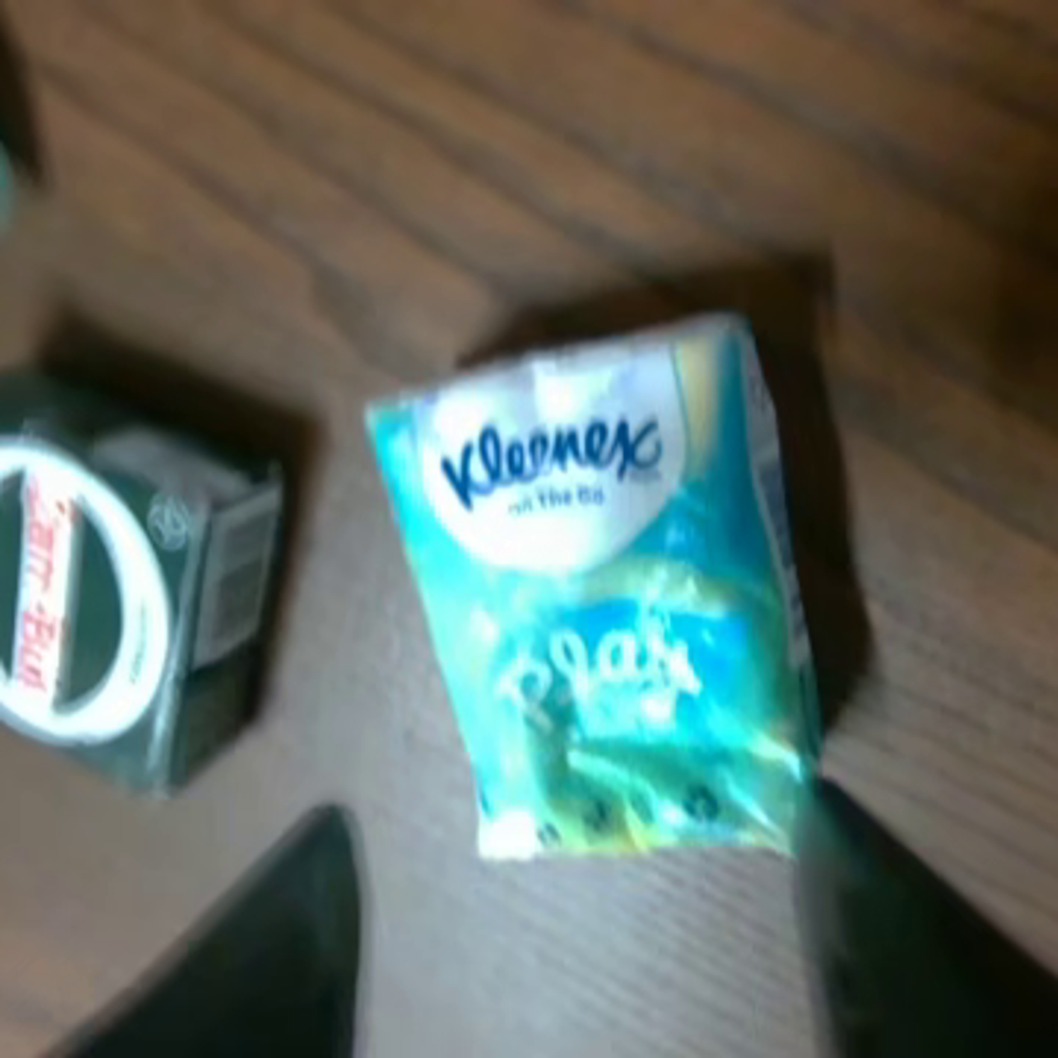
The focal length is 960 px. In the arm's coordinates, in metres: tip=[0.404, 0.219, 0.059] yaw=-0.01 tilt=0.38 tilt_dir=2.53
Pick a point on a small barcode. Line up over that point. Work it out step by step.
Small barcode: pixel (242, 548)
Going straight down, the gripper lands at: (643, 724)
Offset right in the picture ~ -0.076 m
Offset up in the picture ~ 0.014 m
Picture right, in the arm's axes = (cos(yaw), sin(yaw)) = (cos(-0.01), sin(-0.01)) = (1.000, -0.010)
Picture up, in the arm's axes = (-sin(yaw), cos(yaw)) = (0.010, 1.000)
Move = offset right * picture right + offset up * picture up = -0.076 * (1.000, -0.010) + 0.014 * (0.010, 1.000) = (-0.076, 0.015) m
New position = tip + move = (0.404, 0.219) + (-0.076, 0.015) = (0.328, 0.234) m
Length of the move = sqrt((-0.076)**2 + 0.015**2) = 0.077 m
Lined up to begin with (within 0.02 m)? 0.077 >= 0.02, so no
